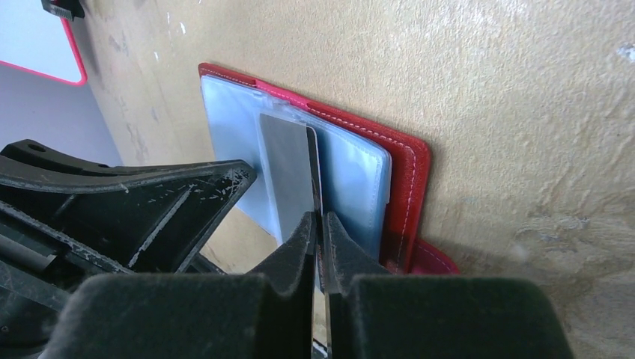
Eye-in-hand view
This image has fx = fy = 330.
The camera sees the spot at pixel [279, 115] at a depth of 15.5 centimeters.
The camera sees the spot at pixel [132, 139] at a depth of 45.7 centimeters.
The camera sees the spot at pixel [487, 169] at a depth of 9.6 centimeters.
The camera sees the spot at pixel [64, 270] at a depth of 14.8 centimeters.
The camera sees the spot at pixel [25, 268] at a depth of 13.8 centimeters.
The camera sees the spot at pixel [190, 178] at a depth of 17.0 centimeters.
